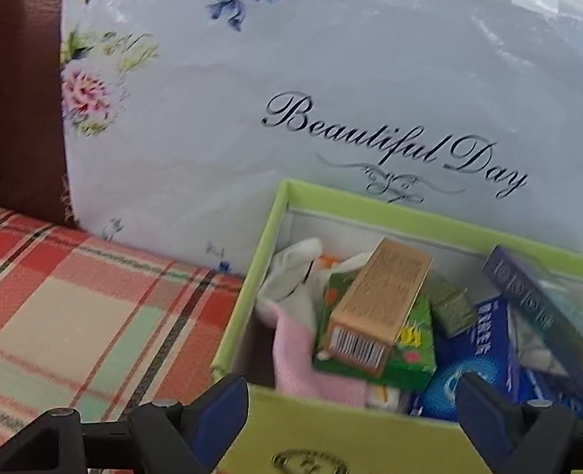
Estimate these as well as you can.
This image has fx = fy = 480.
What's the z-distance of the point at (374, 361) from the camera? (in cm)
Roughly 20.6 cm.
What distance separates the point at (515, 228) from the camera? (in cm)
Roughly 29.7 cm.
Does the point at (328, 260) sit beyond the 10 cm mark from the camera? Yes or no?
Yes.
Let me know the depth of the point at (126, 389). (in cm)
Roughly 25.8 cm.
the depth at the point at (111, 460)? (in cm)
Roughly 8.8 cm.
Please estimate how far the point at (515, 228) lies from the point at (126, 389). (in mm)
Roughly 270 mm.
